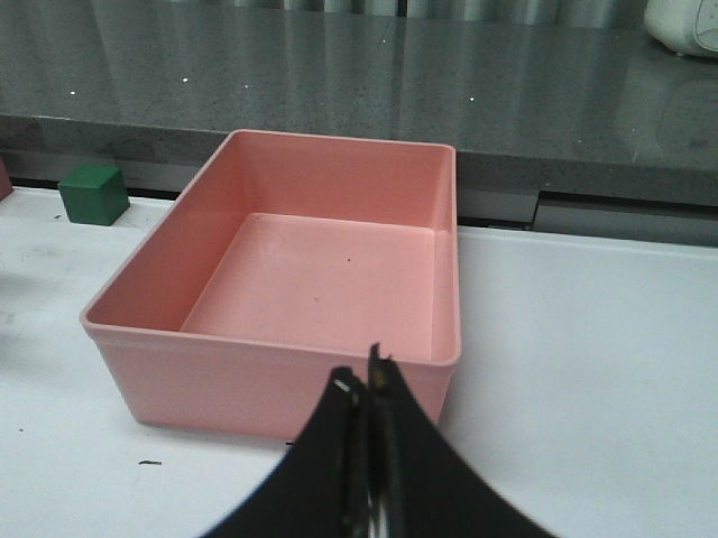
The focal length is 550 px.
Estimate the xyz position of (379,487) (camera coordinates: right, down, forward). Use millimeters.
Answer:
(4, 38, 92)

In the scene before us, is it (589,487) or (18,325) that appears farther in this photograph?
(18,325)

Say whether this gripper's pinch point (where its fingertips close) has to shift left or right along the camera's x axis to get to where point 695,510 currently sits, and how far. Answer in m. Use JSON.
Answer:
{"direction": "right", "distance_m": 0.218}

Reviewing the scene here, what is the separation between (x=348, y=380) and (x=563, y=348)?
422mm

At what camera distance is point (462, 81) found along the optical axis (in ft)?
2.563

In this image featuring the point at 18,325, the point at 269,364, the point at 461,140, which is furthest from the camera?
the point at 461,140

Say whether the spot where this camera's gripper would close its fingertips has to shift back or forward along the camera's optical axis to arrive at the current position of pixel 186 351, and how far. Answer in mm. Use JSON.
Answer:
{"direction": "forward", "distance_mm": 230}

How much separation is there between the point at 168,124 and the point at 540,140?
0.415m

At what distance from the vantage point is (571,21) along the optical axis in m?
1.084

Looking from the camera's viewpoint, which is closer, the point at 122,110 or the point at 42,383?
the point at 42,383

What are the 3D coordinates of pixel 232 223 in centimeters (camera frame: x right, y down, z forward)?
(-13.2, -3.5, 59.6)

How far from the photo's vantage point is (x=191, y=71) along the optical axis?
78.2 cm

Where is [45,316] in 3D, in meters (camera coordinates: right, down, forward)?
(-0.279, 0.055, 0.502)

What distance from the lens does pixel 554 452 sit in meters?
0.395

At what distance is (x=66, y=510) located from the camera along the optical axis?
13.85 inches

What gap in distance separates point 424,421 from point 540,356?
1.361ft

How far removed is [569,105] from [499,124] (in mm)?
124

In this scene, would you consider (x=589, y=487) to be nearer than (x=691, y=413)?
Yes

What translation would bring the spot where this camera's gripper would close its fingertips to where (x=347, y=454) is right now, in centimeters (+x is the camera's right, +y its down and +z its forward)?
(-0.4, -0.3, -3.5)

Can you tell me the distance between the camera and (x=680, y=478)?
1.250 feet

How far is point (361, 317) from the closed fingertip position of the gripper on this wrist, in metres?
0.387

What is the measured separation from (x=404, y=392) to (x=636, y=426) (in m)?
0.390

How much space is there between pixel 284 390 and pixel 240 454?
6.9 cm

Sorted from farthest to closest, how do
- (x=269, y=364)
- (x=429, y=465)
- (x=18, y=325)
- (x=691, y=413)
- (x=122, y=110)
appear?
1. (x=122, y=110)
2. (x=18, y=325)
3. (x=691, y=413)
4. (x=269, y=364)
5. (x=429, y=465)

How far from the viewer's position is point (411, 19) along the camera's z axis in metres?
1.074

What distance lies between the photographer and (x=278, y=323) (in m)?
0.493

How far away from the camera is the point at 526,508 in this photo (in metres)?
0.360
